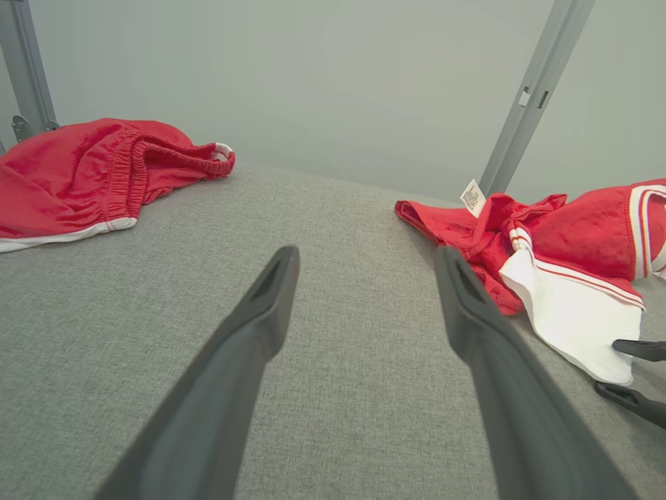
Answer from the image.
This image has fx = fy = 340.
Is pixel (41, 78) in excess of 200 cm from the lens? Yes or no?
no
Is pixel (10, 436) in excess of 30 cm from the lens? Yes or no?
no
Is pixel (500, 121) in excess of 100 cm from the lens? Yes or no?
no
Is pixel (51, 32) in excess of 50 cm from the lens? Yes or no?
yes
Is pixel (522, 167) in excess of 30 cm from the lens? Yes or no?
yes
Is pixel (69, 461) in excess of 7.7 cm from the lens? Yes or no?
yes
